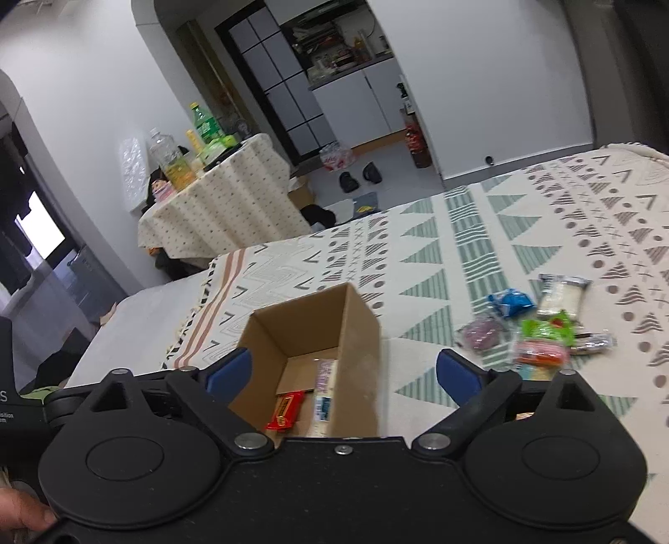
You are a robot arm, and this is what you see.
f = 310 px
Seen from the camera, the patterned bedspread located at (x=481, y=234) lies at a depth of 19 inches.
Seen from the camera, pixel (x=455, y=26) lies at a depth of 39 inches.
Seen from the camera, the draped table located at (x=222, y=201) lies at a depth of 35 inches.
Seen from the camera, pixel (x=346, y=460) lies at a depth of 2 inches.
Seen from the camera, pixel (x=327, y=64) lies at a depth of 95 inches.
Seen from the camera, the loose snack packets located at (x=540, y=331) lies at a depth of 11 inches.
